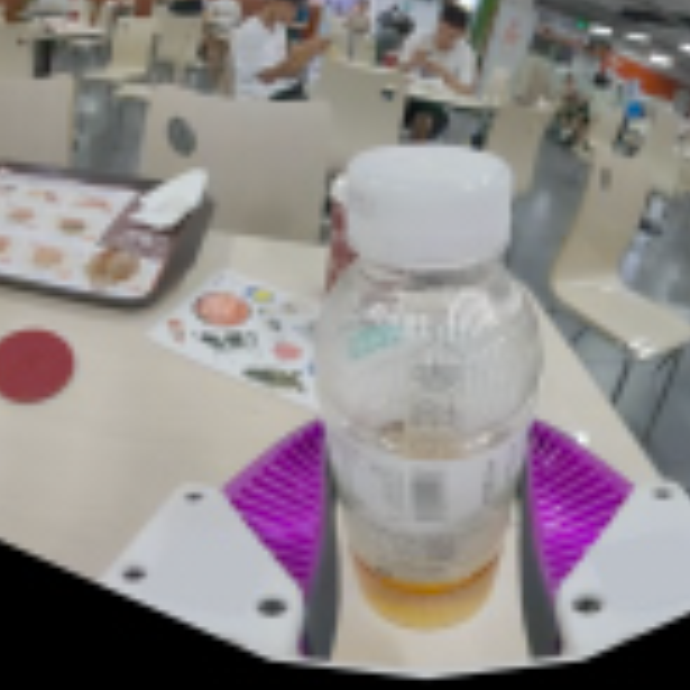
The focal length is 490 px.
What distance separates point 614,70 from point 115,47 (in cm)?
709.4

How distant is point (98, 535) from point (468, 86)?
2.90 meters

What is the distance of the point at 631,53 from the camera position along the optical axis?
19.281 feet

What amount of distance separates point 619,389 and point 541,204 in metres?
3.13

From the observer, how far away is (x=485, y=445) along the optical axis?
0.10 m

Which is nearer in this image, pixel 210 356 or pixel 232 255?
pixel 210 356

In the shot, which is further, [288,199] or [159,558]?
[288,199]

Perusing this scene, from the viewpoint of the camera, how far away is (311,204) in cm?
88.9

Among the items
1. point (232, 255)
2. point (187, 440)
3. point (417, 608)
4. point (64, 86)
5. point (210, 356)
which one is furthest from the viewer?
point (64, 86)

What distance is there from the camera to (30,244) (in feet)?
1.56

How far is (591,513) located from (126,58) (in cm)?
397.8

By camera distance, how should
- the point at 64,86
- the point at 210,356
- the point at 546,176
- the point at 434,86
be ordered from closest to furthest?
the point at 210,356
the point at 64,86
the point at 434,86
the point at 546,176

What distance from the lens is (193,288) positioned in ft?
1.65

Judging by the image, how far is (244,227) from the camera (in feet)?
2.86

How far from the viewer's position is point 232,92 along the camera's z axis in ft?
7.57

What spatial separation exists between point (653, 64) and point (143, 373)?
864.8 cm

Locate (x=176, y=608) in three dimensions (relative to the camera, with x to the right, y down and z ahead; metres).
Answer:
(-0.031, 0.048, 0.073)

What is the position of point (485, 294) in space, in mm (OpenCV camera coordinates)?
(28, -10, 96)

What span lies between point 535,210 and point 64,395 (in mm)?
3995

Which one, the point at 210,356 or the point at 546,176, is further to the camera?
the point at 546,176

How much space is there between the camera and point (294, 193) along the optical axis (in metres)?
0.87

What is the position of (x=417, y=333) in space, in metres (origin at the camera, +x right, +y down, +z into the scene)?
(0.014, -0.002, 0.094)

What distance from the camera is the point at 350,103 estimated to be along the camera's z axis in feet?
5.40
